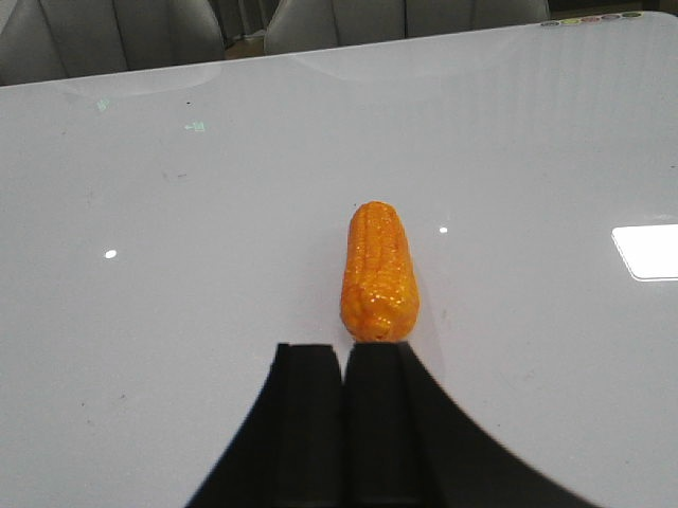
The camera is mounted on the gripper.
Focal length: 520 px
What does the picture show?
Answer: An orange, corn-shaped object lies on a shiny white table in front of a dark gripper, with grey seats in the background.
How far into the scene is the spot at pixel <251, 193>, counting from the camera? Round it.
Answer: 0.49 meters
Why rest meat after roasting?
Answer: Resting lets the juices settle so the meat stays moist when sliced.
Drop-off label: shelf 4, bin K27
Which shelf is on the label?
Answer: Shelf 4
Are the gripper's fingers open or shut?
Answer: Shut, side by side
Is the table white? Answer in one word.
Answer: Yes
How far is the corn at <378, 270> from me, looking through this camera? Round it.
Answer: 0.30 meters
What's the camera's distance to the spot at pixel <413, 312>? Round it.
Answer: 0.29 meters
